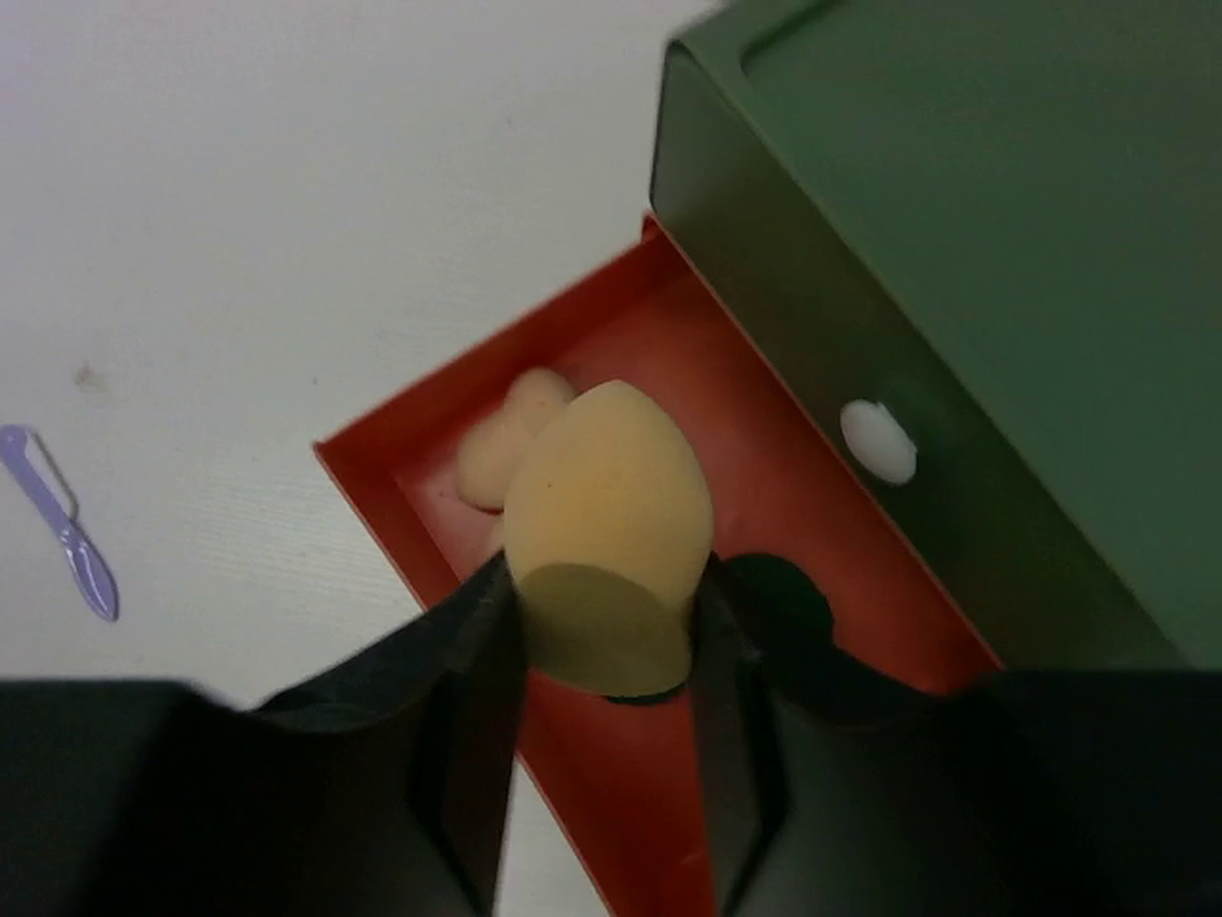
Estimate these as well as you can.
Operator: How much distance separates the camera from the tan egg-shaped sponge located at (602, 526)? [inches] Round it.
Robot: Roughly 5 inches
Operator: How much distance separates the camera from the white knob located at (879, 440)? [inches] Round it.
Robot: Roughly 7 inches
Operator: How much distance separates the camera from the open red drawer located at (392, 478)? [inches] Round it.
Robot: Roughly 11 inches
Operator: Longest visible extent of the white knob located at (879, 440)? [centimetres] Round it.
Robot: Roughly 2 centimetres
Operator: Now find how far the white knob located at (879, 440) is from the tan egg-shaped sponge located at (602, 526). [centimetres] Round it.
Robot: Roughly 8 centimetres
